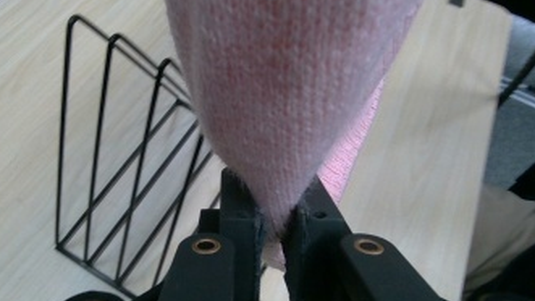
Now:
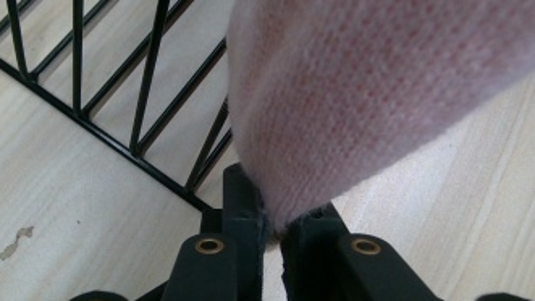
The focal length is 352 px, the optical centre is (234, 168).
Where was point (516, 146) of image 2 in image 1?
hidden
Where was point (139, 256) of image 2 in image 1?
out of view
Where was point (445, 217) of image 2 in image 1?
out of view
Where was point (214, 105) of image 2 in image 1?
hidden
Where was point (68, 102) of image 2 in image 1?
[110, 274]
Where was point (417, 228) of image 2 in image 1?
out of view
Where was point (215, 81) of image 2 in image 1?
hidden
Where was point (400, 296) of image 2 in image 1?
on the gripper
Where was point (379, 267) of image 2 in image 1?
on the gripper
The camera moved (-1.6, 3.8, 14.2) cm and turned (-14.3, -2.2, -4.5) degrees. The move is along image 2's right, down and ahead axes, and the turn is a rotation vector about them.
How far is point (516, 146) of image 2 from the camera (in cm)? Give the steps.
In image 1: hidden, so can't triangulate
Estimated depth ≈ 19.0 cm
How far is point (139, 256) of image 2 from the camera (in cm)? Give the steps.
In image 1: out of view, so can't triangulate
Estimated depth ≈ 16.2 cm
